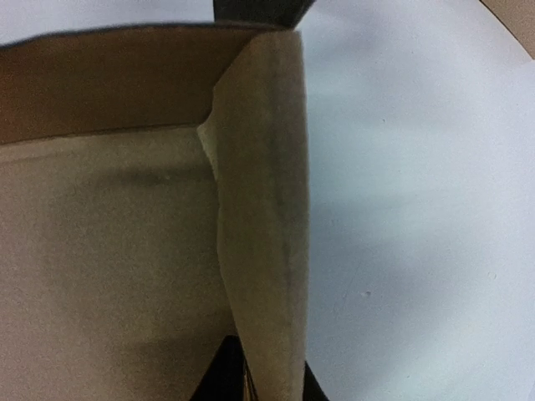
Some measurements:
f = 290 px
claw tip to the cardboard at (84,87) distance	0.097m.
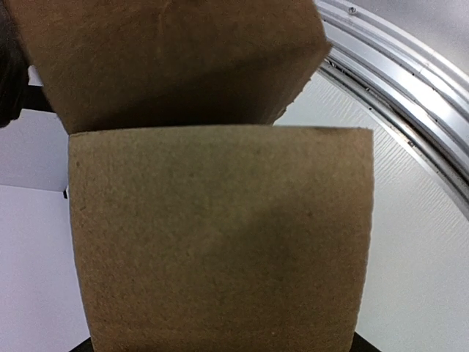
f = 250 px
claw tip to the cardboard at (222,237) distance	0.059m.
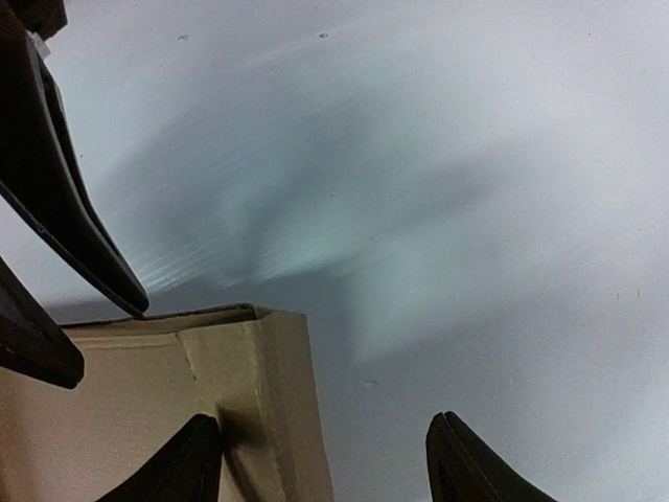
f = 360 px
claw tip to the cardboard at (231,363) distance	0.034m.
